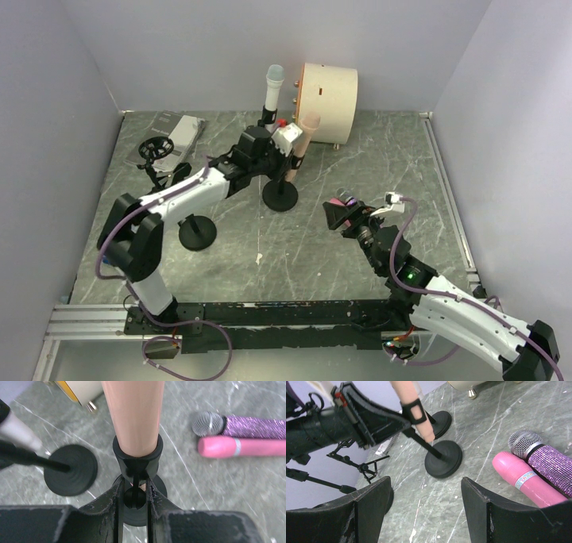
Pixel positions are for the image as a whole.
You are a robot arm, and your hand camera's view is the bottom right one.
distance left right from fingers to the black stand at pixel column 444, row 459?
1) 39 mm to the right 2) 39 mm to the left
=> 1
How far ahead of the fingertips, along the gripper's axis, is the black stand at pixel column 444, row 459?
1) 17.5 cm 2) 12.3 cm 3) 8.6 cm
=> 1
